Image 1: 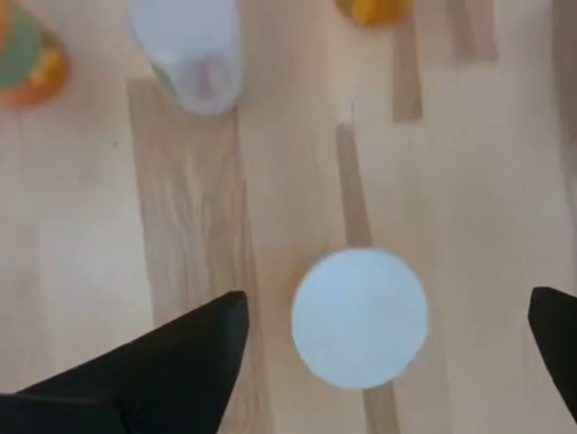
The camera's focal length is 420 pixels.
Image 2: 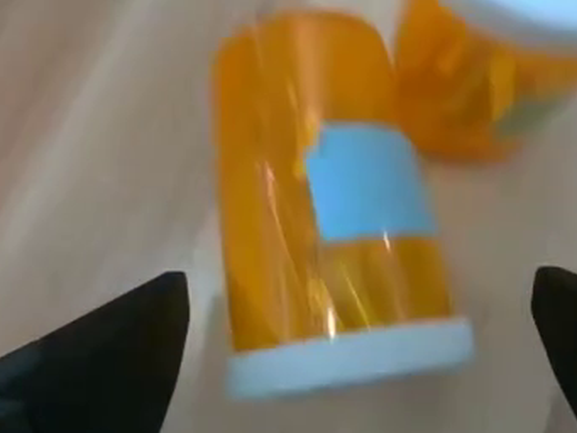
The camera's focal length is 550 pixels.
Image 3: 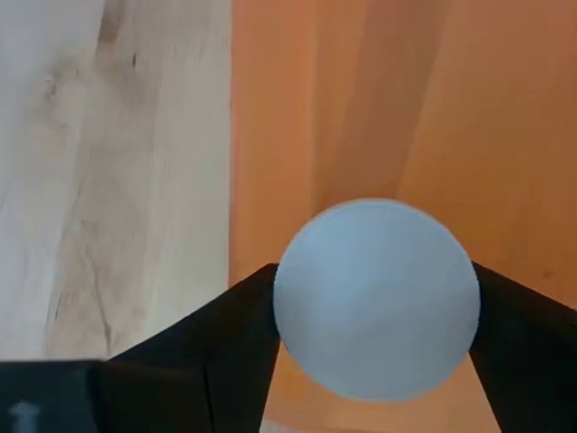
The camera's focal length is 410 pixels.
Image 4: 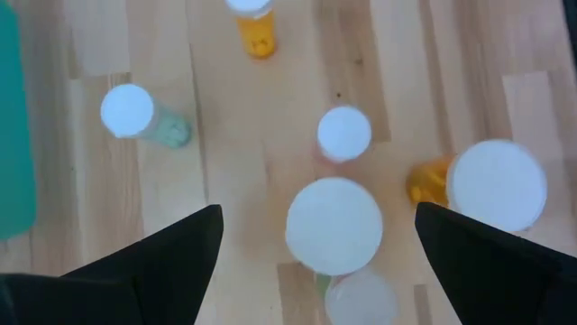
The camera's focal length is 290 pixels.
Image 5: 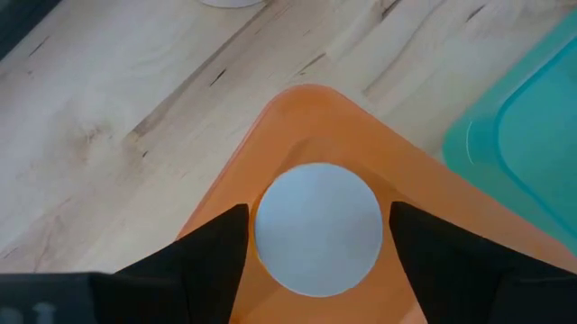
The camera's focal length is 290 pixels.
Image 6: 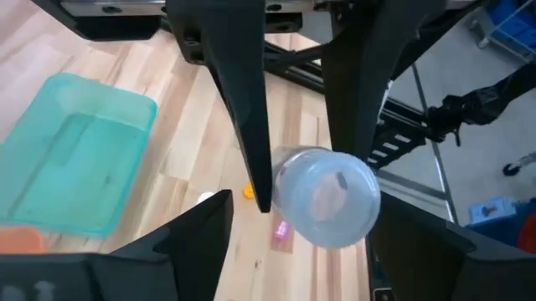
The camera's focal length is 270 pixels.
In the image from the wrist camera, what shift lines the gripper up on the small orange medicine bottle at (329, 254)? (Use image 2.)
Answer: Left: 0.007 meters, then up: 0.017 meters
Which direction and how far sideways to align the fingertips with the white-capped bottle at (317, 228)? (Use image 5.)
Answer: Left: 0.001 meters
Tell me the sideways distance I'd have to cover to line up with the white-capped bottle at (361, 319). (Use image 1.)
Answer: Left: 0.006 meters
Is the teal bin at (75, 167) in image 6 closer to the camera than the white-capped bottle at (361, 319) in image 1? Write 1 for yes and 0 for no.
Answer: 0
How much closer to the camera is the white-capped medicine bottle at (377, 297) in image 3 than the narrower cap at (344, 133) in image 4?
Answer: 0.055 meters
